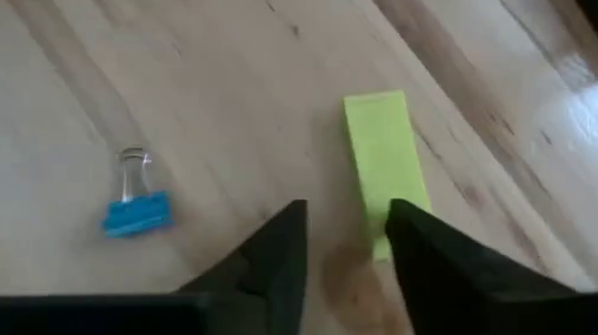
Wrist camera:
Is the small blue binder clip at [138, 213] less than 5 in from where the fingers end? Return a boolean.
true
